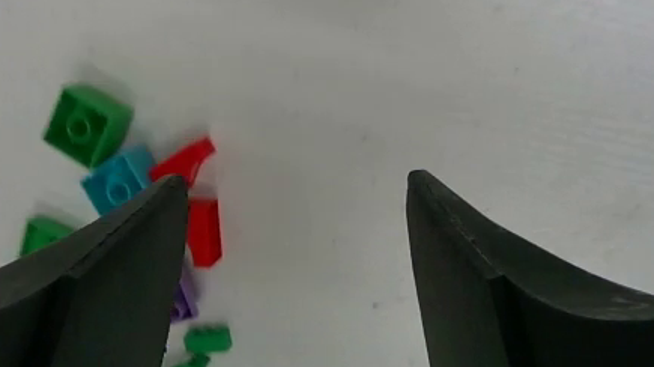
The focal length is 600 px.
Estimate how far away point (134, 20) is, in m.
0.305
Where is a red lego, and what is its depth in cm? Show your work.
Position in the image: (202, 209)
Endpoints: (200, 198), (206, 267)
Size in the image = √((206 - 200)² + (267 - 198)²) = 69 px
Actual size ≈ 3.5 cm
Distance from the camera = focal length × actual size / size in the image = 600 × 3.5 / 69 = 30.4 cm
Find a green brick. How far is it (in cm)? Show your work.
Position in the image: (89, 125)
Endpoints: (54, 109), (120, 142)
Size in the image = √((120 - 54)² + (142 - 109)²) = 74 px
Actual size ≈ 3.6 cm
Distance from the camera = focal length × actual size / size in the image = 600 × 3.6 / 74 = 29.2 cm
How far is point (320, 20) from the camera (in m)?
0.283
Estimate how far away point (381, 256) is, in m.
0.291
